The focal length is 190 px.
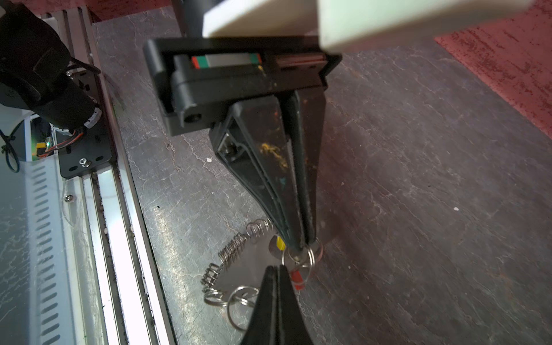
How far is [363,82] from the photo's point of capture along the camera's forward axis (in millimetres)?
402

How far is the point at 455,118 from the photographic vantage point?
379 mm

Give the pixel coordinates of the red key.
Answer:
(297, 279)

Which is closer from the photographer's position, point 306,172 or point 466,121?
point 306,172

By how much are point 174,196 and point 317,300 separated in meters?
0.237

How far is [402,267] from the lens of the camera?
267 millimetres

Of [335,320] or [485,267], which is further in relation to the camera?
[485,267]

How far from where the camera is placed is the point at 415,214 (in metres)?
0.298

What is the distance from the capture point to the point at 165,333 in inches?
8.88

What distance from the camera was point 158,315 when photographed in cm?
23.1

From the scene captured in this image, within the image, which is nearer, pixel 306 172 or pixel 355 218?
pixel 306 172

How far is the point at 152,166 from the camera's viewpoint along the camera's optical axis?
30.4cm

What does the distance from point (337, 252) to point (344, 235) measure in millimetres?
25

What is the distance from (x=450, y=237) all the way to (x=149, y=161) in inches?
18.53

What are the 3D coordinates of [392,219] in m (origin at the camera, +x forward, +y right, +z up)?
(0.293, 0.180, -0.074)

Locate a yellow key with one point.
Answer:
[280,243]

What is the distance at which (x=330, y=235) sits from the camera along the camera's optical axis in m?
0.279

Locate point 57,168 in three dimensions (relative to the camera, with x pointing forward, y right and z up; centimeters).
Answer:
(29.2, -32.4, -0.2)

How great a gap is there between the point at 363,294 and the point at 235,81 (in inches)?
11.27
